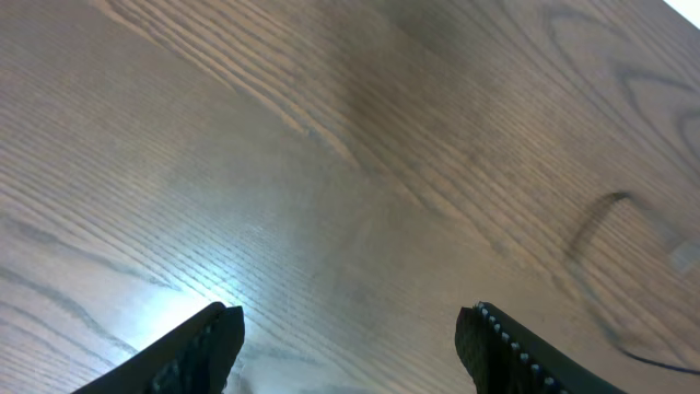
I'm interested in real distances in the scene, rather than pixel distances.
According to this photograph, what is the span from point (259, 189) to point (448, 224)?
191 millimetres

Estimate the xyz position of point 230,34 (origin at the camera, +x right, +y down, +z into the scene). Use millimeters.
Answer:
(-114, -152, 330)

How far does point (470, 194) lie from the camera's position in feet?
1.207

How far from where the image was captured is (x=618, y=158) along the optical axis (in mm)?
397

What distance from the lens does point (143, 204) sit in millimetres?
319

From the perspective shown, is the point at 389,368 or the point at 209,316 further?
the point at 389,368

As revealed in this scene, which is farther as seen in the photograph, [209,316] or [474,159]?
[474,159]

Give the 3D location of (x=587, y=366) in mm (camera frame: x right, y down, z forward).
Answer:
(262, 187, 391)

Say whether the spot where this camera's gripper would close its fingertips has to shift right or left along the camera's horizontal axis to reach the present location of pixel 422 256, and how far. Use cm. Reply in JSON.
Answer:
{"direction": "right", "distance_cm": 7.2}

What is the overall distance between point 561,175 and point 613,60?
0.146 meters

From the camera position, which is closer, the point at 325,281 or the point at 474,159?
the point at 325,281

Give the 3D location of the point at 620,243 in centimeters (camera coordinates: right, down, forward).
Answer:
(30.3, 5.2, 39.7)

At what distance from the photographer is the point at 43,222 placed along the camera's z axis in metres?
0.306

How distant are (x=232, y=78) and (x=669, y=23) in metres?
0.493

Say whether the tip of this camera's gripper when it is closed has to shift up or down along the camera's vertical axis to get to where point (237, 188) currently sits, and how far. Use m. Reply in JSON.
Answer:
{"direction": "up", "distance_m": 0.042}

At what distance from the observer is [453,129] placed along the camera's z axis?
0.365 metres

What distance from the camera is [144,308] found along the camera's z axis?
320 millimetres

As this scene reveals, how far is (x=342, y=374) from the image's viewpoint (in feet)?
1.142

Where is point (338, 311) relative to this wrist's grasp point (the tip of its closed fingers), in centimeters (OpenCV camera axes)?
(-1.3, 7.7, 25.2)

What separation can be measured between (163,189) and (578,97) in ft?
1.437

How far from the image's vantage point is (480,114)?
370mm

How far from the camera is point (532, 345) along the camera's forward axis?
0.069 metres

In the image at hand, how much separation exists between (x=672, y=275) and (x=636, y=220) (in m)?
0.080

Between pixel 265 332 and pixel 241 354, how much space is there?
30mm

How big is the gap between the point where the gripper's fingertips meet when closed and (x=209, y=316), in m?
0.035
